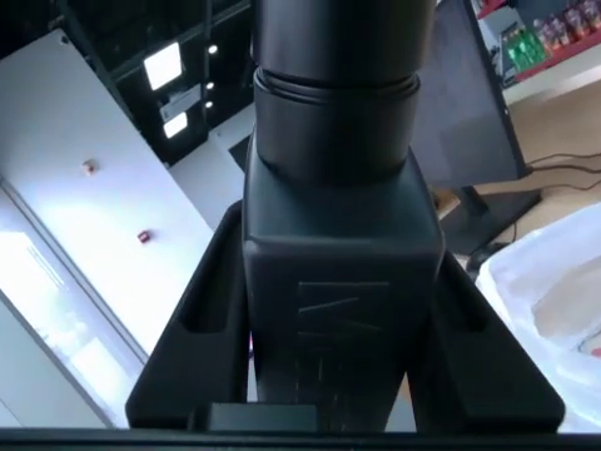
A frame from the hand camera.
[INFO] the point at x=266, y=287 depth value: 77 millimetres
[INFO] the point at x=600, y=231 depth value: 464 millimetres
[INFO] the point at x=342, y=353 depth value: 89 millimetres
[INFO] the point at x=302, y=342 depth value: 87 millimetres
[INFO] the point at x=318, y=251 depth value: 72 millimetres
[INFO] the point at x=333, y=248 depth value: 72 millimetres
